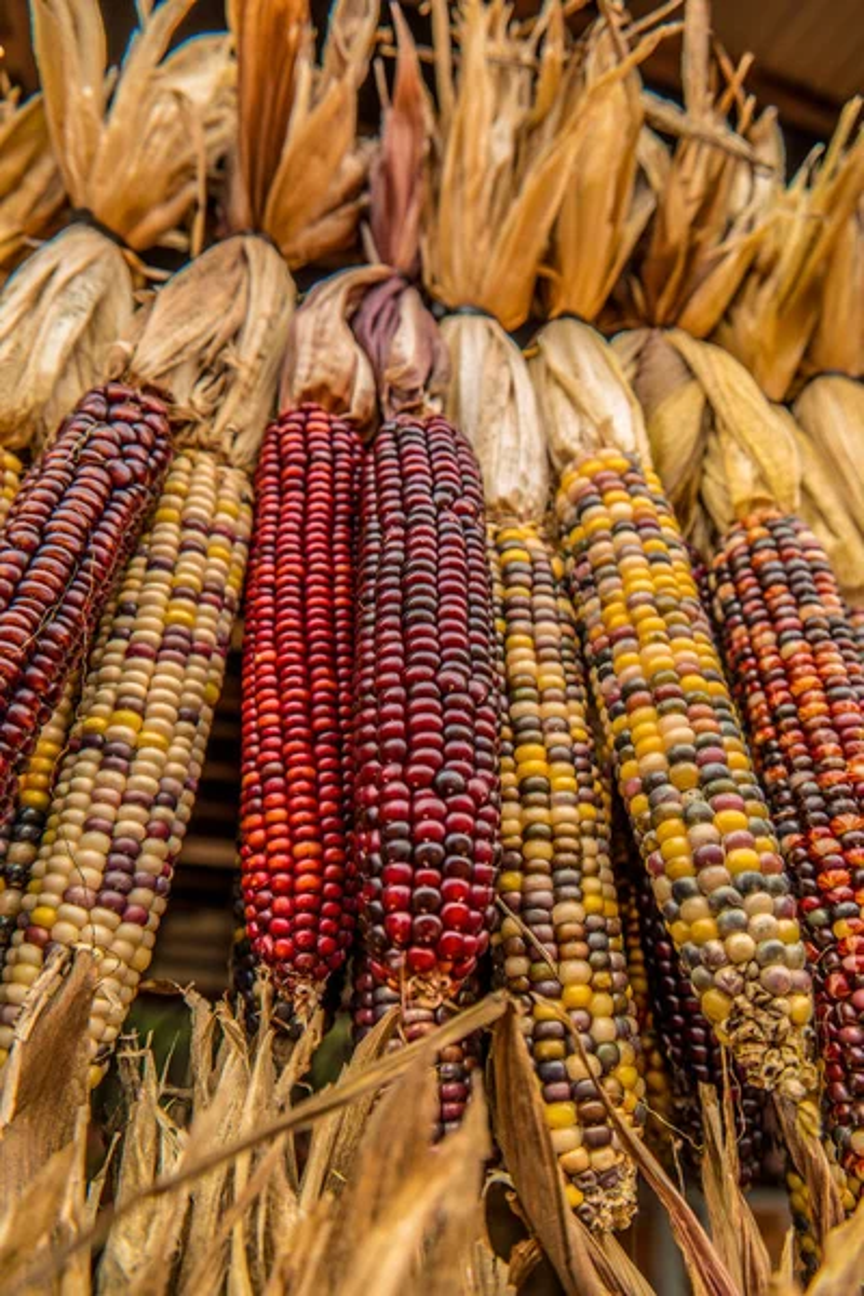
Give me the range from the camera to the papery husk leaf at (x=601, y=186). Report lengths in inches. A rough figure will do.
About 19 in
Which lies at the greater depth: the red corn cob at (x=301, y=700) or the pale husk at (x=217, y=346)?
The pale husk
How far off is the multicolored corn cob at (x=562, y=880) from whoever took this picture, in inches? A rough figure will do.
About 13 in
